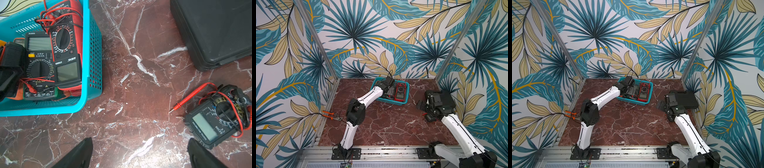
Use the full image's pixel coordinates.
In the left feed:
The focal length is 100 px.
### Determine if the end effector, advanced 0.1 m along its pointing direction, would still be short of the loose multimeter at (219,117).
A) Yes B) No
B

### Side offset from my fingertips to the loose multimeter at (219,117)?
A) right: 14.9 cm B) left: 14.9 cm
A

